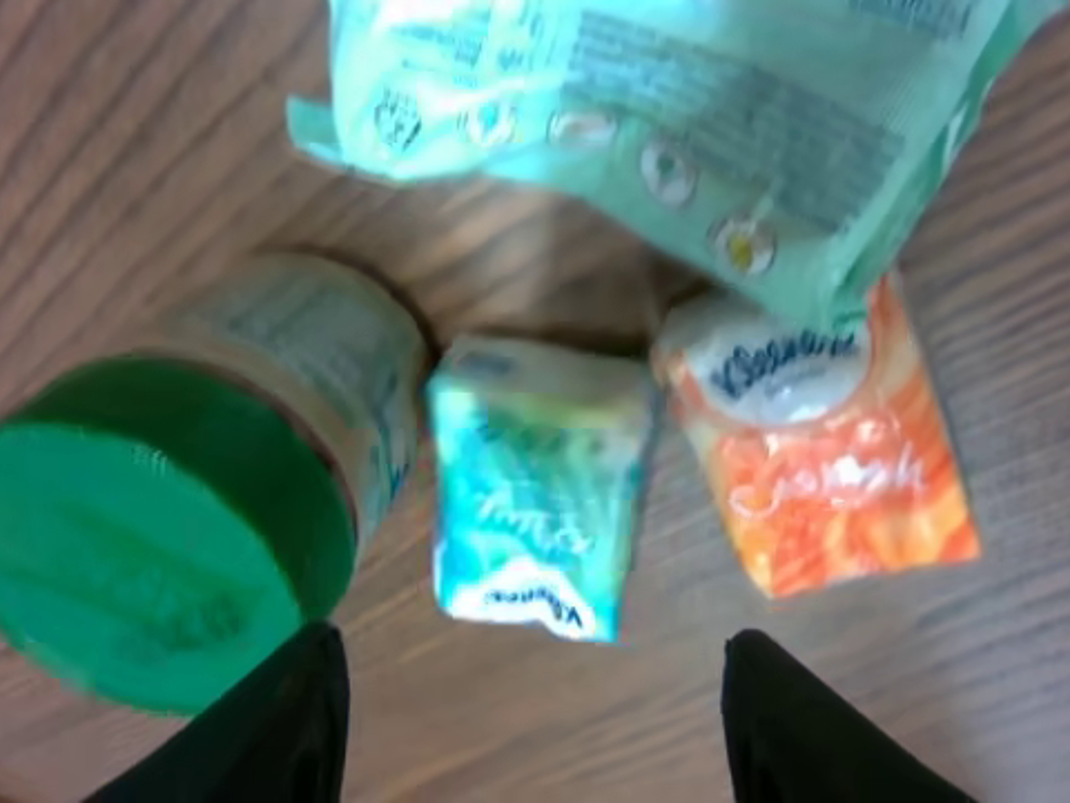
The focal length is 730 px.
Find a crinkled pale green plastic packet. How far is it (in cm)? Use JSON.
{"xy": [696, 112], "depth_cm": 12.5}
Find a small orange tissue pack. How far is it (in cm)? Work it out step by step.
Pixel: (828, 456)
Opposite edges: (704, 466), (936, 401)
Size in the image = √((936 − 704)² + (466 − 401)²) = 241 px
True size ≈ 4.8 cm
Distance = focal length × true size ÷ size in the image = 730 × 4.8 ÷ 241 = 14.5 cm
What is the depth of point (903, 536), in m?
0.157
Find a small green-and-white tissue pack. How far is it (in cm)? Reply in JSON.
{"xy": [533, 502], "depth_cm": 16.4}
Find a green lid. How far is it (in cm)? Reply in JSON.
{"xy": [159, 536], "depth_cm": 11.5}
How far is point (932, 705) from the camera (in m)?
0.220
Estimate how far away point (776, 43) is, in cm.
12.0
